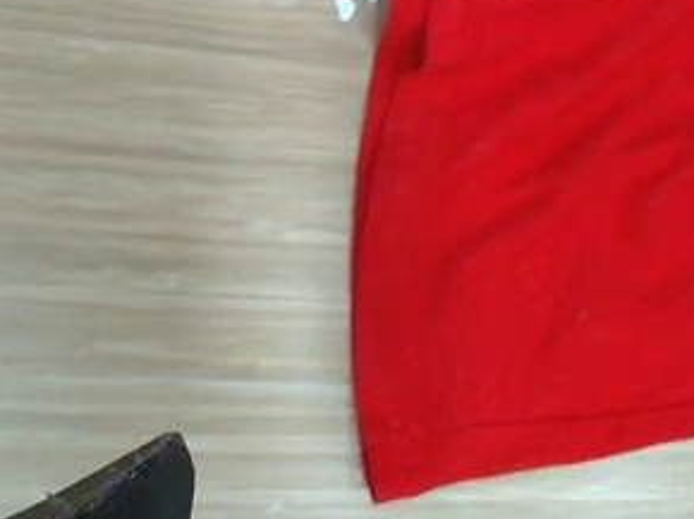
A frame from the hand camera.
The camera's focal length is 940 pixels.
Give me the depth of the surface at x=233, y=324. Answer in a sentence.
From where the picture was taken, the surface at x=233, y=324 is about 0.307 metres away.
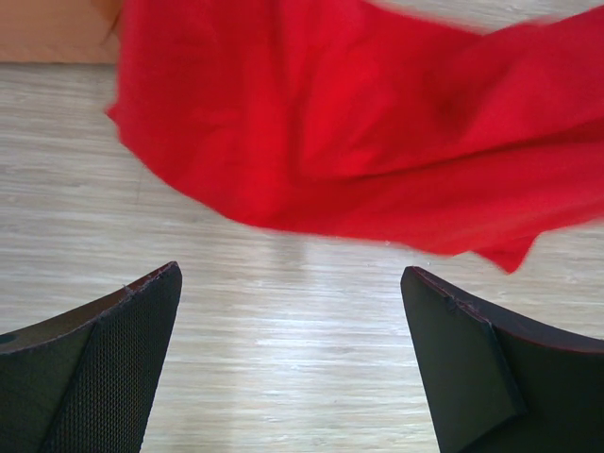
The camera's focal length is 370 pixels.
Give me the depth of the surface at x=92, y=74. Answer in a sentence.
From where the picture was taken, the surface at x=92, y=74 is about 0.311 metres away.
